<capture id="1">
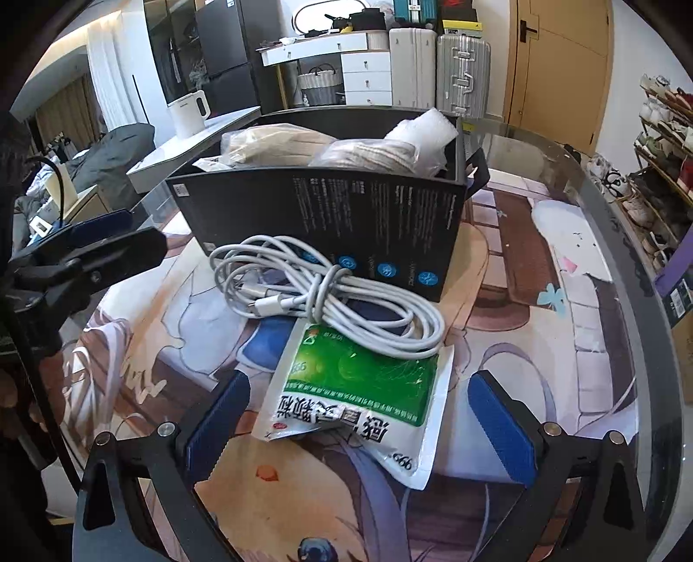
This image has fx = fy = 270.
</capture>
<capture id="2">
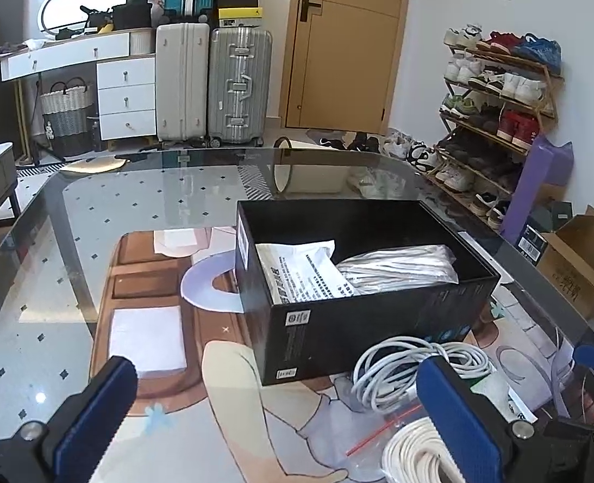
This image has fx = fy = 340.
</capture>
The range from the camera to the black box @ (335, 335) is 18.9 cm.
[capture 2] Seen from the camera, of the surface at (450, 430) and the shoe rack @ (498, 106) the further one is the shoe rack @ (498, 106).
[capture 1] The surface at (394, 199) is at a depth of 10.0 cm.
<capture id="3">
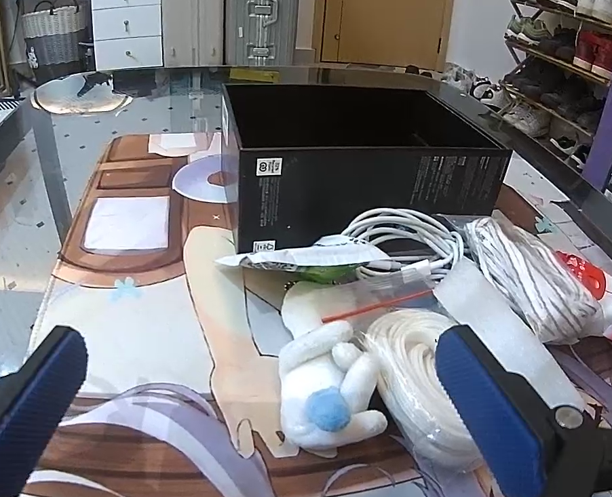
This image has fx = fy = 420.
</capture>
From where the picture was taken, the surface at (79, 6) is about 154.0 cm away.
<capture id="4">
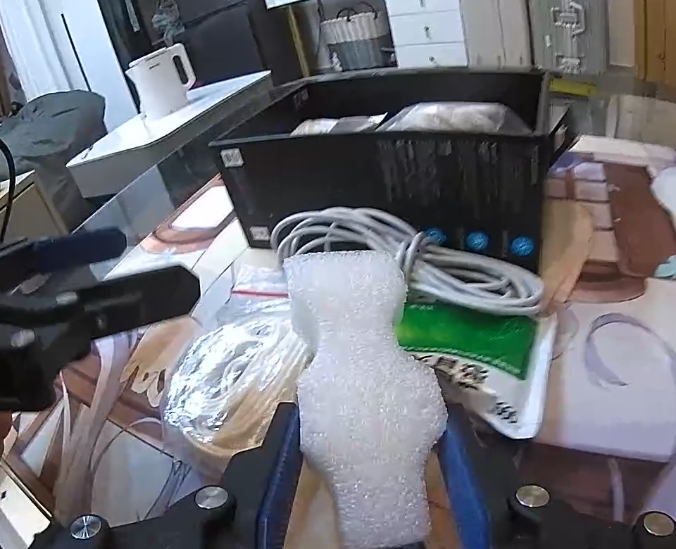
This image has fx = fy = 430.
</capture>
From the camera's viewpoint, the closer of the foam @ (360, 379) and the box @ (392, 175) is the foam.
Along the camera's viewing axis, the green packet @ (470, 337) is 15.9 cm out.
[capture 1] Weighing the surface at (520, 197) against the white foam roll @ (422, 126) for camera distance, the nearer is the white foam roll @ (422, 126).
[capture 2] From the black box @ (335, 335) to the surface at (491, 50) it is 172.4 cm.
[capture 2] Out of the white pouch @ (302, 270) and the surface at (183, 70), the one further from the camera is the surface at (183, 70).
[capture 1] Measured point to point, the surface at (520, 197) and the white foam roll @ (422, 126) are 15.3 cm apart.
